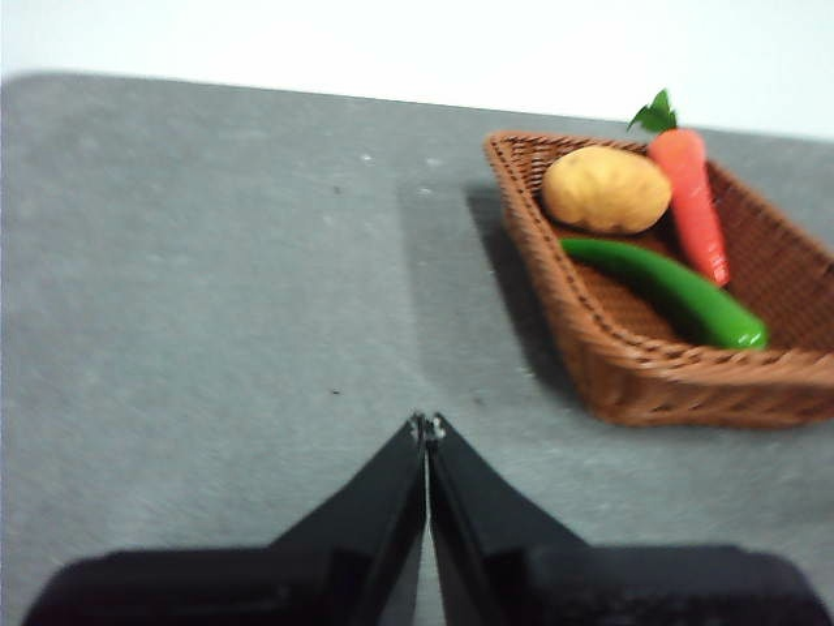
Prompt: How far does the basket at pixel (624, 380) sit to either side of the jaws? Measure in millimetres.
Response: 89 millimetres right, approximately.

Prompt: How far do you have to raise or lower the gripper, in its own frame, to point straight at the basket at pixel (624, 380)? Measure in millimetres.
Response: Move 49 millimetres down.

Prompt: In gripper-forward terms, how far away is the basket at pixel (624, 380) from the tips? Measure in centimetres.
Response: Looks like 12.4 centimetres.

